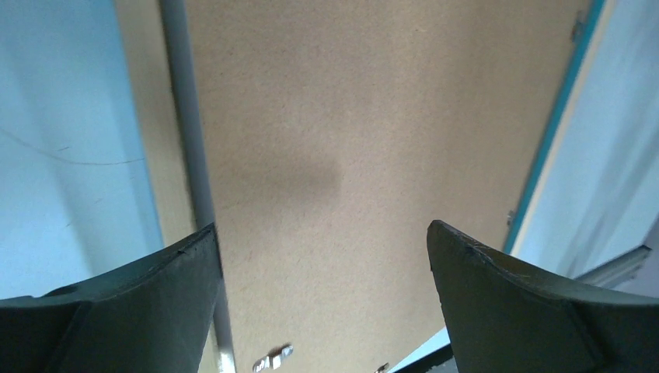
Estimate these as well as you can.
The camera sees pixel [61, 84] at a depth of 0.14 metres.
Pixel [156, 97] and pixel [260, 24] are 0.05 metres apart.
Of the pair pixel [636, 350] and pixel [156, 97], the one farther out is pixel [156, 97].
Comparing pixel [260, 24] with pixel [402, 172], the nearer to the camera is pixel [260, 24].
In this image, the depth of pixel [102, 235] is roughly 0.17 metres.
